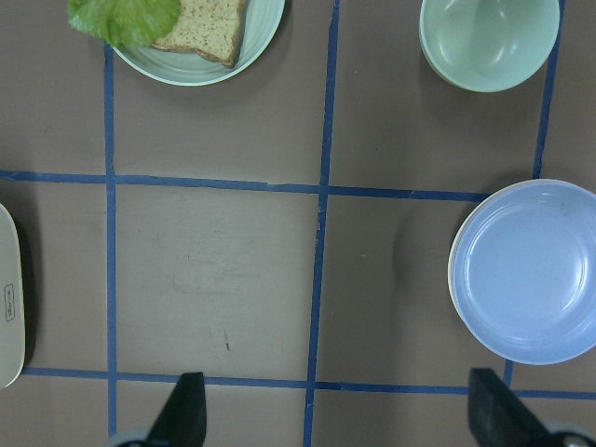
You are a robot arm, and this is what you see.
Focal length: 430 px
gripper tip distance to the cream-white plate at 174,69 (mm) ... 409
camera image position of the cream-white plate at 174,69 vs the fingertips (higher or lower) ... higher
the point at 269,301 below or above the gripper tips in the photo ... above
